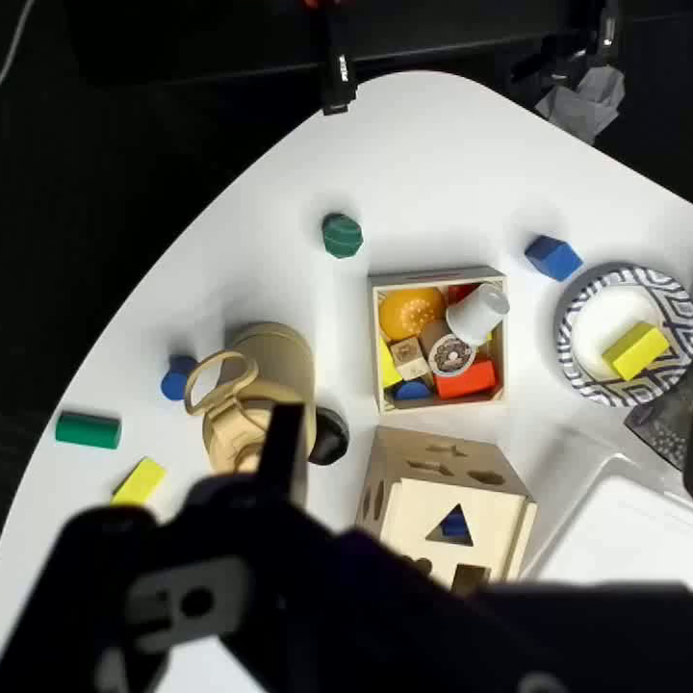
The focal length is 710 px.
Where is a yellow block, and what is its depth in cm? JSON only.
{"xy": [640, 345], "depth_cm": 75.2}
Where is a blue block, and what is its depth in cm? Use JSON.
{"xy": [551, 253], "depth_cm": 68.2}
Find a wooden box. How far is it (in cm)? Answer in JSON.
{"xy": [383, 282], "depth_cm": 70.3}
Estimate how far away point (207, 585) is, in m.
0.114
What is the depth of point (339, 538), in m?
0.097
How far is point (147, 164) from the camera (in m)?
1.383
